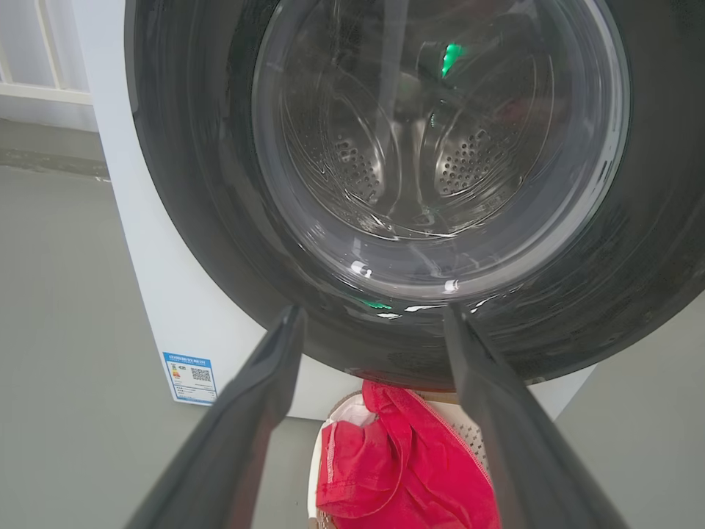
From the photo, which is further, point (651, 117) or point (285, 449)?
point (285, 449)

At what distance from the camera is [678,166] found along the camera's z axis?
0.262 metres

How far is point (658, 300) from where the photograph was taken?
0.944ft

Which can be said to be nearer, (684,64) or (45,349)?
(684,64)

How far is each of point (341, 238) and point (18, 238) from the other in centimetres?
94.1

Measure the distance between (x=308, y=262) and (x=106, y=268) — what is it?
694 mm

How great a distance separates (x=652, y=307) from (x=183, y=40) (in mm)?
445

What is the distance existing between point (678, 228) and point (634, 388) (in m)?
0.626

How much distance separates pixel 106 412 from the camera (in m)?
0.596

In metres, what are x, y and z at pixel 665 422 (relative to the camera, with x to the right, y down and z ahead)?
(0.609, 0.308, 0.653)

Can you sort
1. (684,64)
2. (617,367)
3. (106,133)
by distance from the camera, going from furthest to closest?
(617,367) → (106,133) → (684,64)

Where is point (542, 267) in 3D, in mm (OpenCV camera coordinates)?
(190, 3, 349)

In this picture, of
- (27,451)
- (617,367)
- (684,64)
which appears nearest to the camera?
(684,64)

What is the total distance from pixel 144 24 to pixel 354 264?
0.281 meters

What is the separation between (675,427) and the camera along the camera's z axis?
25.23 inches

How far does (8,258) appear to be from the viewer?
84.2cm

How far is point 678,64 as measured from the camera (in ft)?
0.771

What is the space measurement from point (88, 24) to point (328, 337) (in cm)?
36.8

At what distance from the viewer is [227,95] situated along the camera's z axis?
12.46 inches

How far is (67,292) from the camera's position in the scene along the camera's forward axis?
2.595ft

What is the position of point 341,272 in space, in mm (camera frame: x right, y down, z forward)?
(-12, 10, 405)

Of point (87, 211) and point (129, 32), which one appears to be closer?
point (129, 32)

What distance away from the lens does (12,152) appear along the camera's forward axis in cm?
106.0
